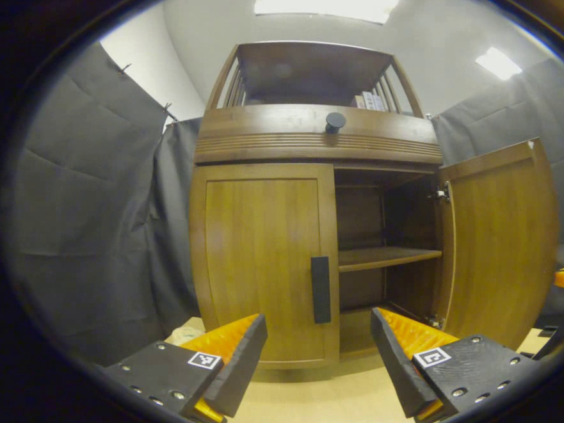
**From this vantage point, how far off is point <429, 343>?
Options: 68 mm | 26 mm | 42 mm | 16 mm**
68 mm

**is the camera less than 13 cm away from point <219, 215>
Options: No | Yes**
No

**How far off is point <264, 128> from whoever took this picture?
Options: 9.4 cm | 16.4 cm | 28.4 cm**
28.4 cm

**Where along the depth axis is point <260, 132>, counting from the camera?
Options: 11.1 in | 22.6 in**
11.1 in

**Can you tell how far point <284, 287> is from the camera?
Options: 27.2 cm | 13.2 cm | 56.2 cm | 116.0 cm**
27.2 cm

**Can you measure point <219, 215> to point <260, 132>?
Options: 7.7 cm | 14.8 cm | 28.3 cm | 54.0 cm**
14.8 cm

